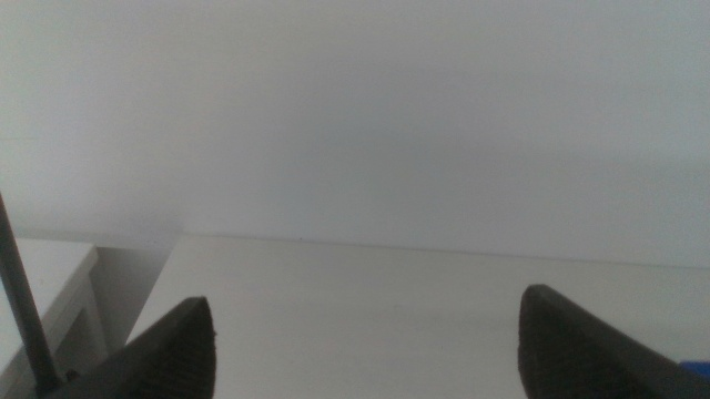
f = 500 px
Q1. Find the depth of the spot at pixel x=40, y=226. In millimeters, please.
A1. 688

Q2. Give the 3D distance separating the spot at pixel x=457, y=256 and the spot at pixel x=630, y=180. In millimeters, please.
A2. 241

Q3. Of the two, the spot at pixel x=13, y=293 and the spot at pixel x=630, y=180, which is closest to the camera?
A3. spot at pixel x=13, y=293

